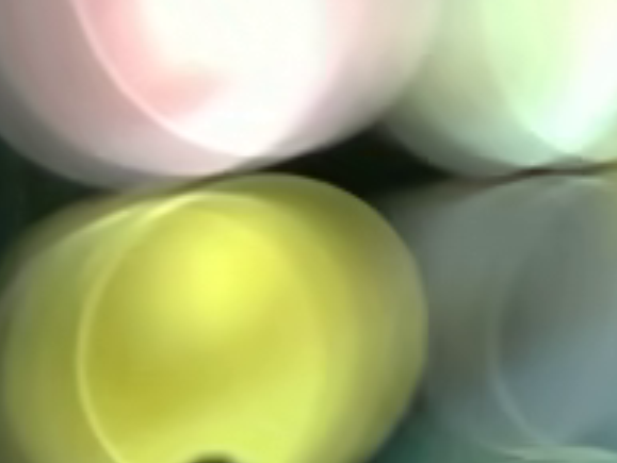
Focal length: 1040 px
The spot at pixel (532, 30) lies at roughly 27 cm from the camera.
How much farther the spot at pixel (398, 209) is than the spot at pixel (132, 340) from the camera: 6 cm.
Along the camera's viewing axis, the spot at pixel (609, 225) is 29 cm out.
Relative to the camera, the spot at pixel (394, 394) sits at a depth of 27 cm.
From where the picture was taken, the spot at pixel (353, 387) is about 26 cm away.
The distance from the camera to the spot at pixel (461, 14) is 26 cm.
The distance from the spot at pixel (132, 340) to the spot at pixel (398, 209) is 9 cm.
